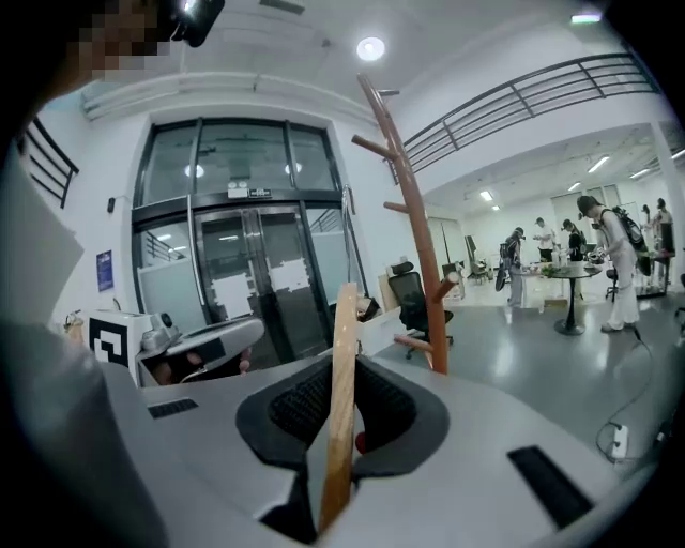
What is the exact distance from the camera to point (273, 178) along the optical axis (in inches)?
100.54

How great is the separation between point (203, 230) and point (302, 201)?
1.653 meters

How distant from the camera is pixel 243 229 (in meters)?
2.154

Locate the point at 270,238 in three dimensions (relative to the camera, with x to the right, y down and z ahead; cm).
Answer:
(-120.4, -60.1, 237.7)

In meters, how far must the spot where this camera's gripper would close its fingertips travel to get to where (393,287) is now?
2.225

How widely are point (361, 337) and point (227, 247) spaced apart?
233.0 cm

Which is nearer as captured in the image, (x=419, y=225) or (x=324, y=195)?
(x=419, y=225)

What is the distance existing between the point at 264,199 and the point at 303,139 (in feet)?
6.537

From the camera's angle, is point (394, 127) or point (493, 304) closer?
point (394, 127)

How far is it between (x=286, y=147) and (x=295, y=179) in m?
0.862

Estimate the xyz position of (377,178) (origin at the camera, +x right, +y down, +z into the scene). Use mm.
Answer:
(710, -2292, 3416)

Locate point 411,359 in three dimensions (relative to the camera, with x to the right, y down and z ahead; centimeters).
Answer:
(84.3, 108.1, 190.3)

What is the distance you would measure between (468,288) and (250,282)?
6.211 meters

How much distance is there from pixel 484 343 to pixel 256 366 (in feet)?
10.881

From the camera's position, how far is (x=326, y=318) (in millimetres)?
2793

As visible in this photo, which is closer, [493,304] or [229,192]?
[229,192]

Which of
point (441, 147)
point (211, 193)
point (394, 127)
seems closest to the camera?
point (394, 127)

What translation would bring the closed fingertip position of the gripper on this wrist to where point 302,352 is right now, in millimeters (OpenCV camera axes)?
(-736, 1225, 2409)

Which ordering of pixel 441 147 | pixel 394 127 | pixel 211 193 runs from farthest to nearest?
pixel 441 147
pixel 211 193
pixel 394 127

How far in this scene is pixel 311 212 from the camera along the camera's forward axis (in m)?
2.919

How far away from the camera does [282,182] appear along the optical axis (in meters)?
2.640

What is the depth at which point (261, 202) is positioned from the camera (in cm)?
231.1

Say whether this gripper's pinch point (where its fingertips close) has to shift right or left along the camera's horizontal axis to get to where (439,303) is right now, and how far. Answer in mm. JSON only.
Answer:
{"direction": "right", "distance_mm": 201}

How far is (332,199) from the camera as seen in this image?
303.5 cm

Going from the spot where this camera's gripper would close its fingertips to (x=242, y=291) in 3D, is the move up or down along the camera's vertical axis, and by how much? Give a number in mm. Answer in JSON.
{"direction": "down", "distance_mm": 169}

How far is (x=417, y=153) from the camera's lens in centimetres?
294.6

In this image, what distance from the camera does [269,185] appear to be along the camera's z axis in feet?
8.212
